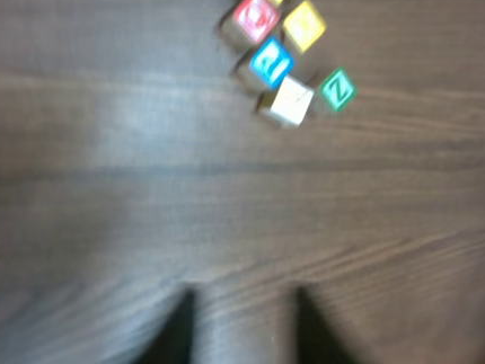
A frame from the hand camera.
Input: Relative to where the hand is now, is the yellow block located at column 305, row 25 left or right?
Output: Right for the yellow block located at column 305, row 25.
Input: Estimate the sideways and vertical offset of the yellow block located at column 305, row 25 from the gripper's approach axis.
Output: Move the gripper 53 mm to the right and 48 mm up.
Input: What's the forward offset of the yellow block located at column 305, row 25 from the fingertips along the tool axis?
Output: 254 mm more.
